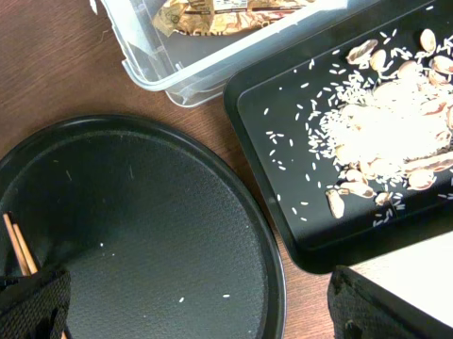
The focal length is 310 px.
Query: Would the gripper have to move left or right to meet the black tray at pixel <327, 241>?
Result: right
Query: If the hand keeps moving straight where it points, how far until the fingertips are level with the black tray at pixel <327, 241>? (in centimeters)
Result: 16.3
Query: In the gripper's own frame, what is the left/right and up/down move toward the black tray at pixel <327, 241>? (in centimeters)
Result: right by 12.1, then down by 11.1
